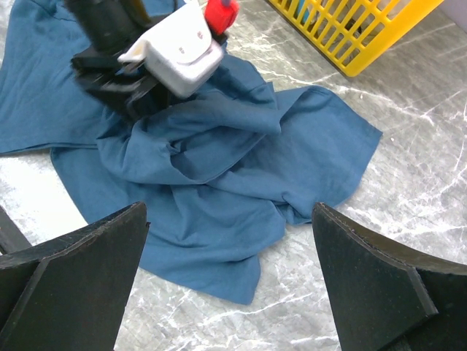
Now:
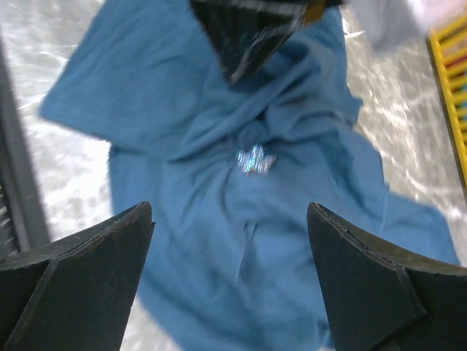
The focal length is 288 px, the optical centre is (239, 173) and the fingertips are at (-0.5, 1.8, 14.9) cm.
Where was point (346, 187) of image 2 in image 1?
[239, 96]
